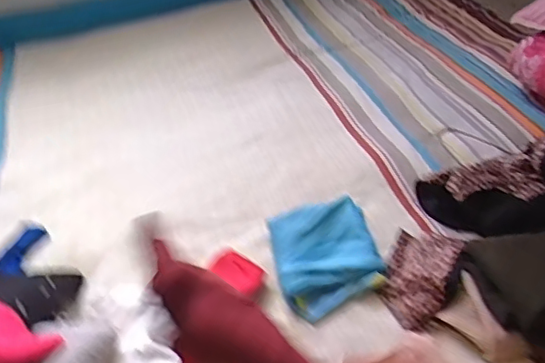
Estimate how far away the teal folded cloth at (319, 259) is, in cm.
86.2
